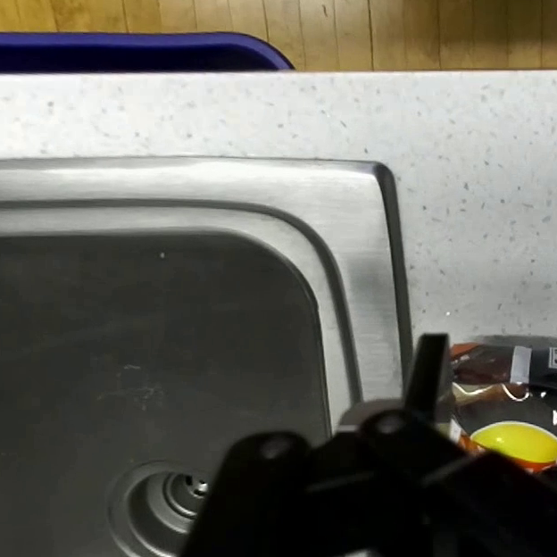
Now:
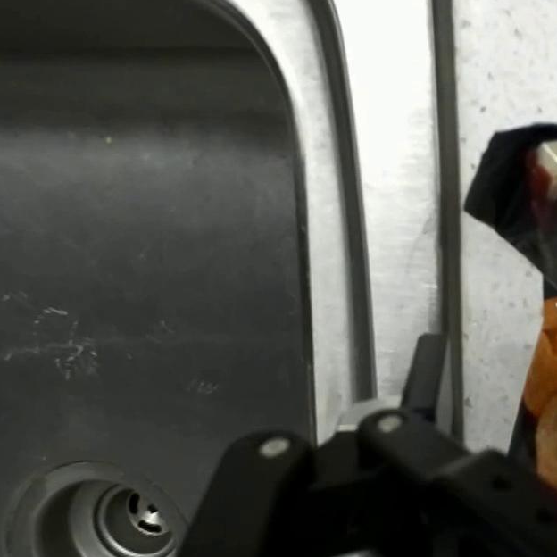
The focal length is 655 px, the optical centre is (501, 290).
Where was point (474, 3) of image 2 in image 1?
[416, 256]
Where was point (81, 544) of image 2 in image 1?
[156, 510]
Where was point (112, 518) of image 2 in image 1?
[175, 489]
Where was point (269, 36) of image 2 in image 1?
[298, 273]
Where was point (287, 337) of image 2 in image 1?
[299, 380]
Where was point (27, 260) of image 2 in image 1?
[109, 333]
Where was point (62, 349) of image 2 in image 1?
[139, 391]
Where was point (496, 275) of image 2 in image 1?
hidden
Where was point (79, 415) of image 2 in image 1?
[155, 432]
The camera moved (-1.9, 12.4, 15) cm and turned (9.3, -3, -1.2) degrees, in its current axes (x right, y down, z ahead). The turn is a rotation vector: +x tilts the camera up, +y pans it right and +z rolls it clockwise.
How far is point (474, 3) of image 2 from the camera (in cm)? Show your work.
Match in image 1: (416, 256)
Lens distortion: small
Corrected for the turn = (416, 256) rotated by (-9.3, 3, 1.2) degrees = (450, 361)
Shift in y = 361 - 3 = 358 px
Pixels from centre = 361 - 290 = 71 px
Depth = (focal length · move down - pixels from centre · move ahead) / shift = (655 · 12.4 - 71 · 15) / 358 = (8122 - 1065) / 358 = 7057 / 358 = 19.7 cm
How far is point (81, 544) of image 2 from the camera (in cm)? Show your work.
Match in image 1: (156, 510)
Lens distortion: small
Corrected for the turn = (156, 510) rotated by (-9.3, 3, 1.2) degrees = (171, 621)
Shift in x = 171 - 81 = 90 px
Pixels from centre = 171 - 501 = -330 px
Depth = (focal length · move right - pixels from centre · move ahead) / shift = (655 · (-1.9) - (-330) · 15) / 90 = (-1244.5 - (-4950)) / 90 = 3705.5 / 90 = 41.2 cm
